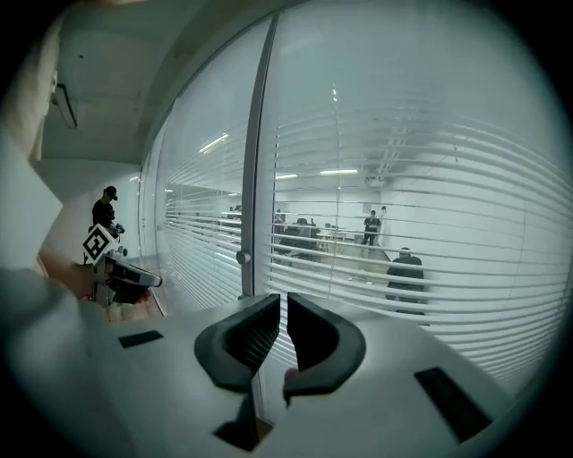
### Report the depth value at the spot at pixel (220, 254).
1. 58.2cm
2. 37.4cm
2. 37.4cm

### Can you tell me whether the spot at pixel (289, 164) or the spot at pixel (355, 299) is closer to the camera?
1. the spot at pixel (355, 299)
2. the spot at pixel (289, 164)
1. the spot at pixel (355, 299)

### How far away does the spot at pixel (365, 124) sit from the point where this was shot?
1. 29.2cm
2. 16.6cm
2. 16.6cm

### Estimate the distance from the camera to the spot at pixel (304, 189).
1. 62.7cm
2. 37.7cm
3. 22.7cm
3. 22.7cm

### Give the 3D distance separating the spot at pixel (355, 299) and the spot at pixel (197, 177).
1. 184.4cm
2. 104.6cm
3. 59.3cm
3. 59.3cm

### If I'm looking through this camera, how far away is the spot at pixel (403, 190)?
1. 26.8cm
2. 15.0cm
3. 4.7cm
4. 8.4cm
2. 15.0cm

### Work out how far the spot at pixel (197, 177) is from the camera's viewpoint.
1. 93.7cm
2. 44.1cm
2. 44.1cm

